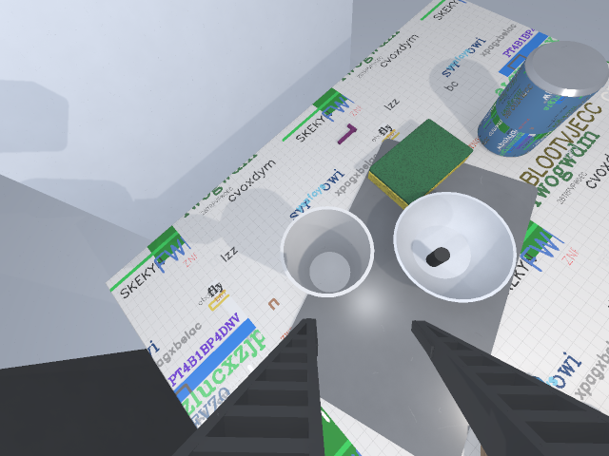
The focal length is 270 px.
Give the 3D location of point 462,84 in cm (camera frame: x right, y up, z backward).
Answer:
(24.2, 22.0, -40.7)

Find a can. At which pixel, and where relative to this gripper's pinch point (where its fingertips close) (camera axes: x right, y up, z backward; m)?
(542,96), offset (0.213, 0.180, -0.142)

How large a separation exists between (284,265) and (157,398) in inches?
20.25

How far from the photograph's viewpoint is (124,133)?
1.548 ft

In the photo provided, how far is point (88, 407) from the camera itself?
0.407m

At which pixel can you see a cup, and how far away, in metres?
[326,252], 0.337 metres

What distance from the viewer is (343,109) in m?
0.417

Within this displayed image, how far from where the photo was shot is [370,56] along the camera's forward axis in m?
0.447

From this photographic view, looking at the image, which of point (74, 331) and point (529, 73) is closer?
point (529, 73)

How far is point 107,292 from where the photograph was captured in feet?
4.375

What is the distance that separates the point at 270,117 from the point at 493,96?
497 millimetres

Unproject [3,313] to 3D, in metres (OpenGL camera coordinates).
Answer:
(-1.544, -0.436, -1.363)

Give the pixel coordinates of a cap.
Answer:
(438, 256)

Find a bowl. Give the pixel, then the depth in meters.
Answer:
(465,240), 0.322 meters

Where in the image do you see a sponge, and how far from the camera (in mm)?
(419, 163), 340 mm

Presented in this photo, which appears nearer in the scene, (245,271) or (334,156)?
(245,271)

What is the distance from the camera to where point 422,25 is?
1.500 ft

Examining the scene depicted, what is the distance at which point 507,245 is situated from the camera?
28.6 cm

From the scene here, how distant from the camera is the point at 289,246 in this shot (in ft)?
0.819

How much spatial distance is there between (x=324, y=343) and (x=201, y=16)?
53.2 centimetres

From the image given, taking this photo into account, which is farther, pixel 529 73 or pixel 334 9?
pixel 334 9

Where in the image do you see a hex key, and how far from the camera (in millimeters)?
[347, 134], 394 millimeters

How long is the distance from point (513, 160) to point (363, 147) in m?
0.199
